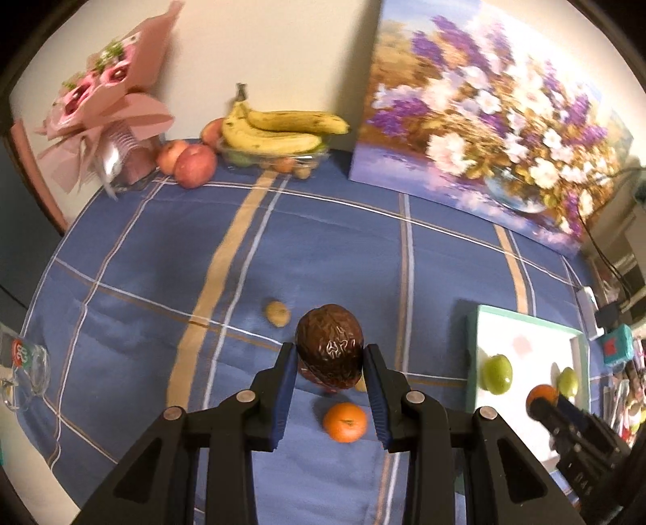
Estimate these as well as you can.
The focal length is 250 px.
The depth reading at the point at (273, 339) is 25.3cm.
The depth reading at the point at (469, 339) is 26.7cm.
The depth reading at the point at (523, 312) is 29.6cm.
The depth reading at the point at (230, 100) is 35.7cm.
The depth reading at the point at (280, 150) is 34.0cm.
